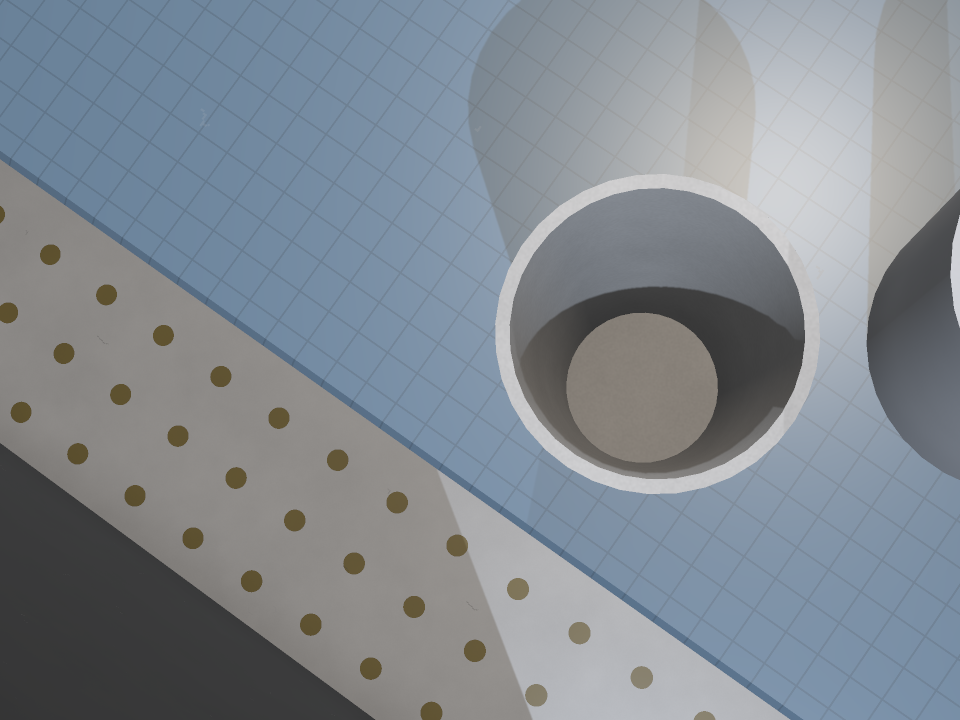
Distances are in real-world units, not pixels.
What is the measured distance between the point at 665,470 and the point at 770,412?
3.7 cm

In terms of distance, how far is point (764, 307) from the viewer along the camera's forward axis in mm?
369

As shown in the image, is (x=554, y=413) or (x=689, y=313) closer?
(x=554, y=413)

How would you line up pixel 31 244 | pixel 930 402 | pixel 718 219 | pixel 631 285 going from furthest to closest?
pixel 31 244, pixel 631 285, pixel 930 402, pixel 718 219

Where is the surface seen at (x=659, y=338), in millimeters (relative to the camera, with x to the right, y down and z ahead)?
(48, -6, 444)

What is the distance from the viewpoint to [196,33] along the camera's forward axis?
0.47 m

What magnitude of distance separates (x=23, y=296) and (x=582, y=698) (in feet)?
1.65

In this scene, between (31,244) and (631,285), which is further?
(31,244)

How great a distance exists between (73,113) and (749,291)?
206mm

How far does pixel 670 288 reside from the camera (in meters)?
0.42

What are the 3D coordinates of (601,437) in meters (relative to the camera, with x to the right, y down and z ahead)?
(0.032, 0.021, 0.441)

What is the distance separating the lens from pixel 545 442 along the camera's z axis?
337 millimetres

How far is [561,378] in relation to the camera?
1.419ft

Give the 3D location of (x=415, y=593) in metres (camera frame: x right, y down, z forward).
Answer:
(-0.046, 0.166, 1.177)

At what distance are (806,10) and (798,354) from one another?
152mm

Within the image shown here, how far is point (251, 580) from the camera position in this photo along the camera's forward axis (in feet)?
3.89

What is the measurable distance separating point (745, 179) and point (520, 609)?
0.76m

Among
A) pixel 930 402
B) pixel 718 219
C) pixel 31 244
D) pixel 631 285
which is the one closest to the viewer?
pixel 718 219

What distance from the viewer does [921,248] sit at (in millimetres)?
382

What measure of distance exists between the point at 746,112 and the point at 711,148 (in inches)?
0.55

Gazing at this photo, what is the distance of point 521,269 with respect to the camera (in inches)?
13.46

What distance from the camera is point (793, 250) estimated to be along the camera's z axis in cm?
33.9

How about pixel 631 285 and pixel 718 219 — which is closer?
pixel 718 219
